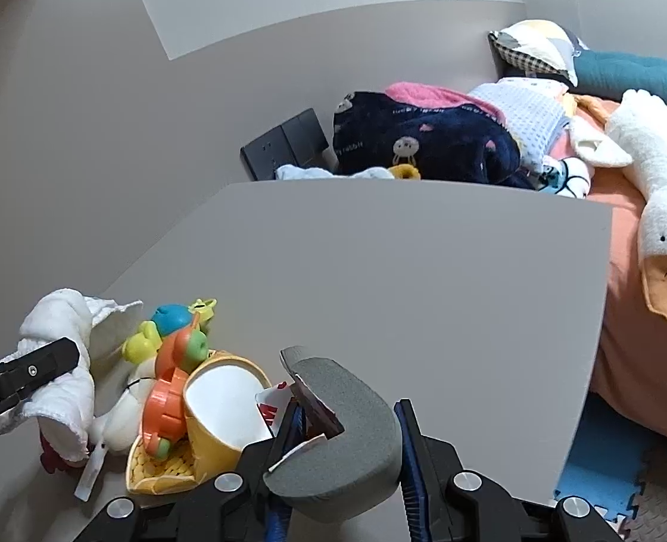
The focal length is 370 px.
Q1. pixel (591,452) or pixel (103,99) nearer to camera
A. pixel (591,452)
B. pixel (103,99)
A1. B

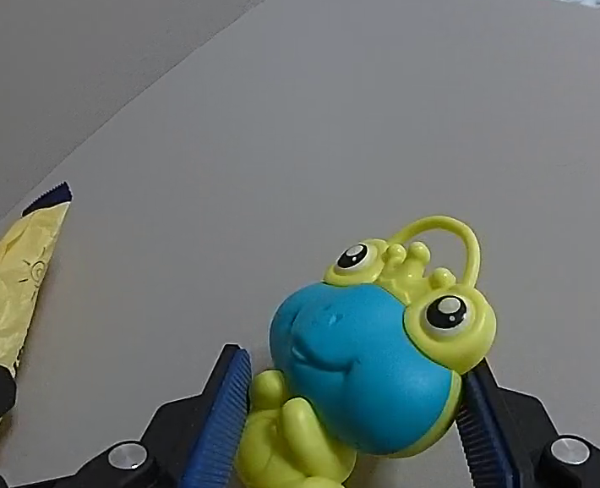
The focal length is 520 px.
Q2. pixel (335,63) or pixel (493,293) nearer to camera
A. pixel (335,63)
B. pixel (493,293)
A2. B

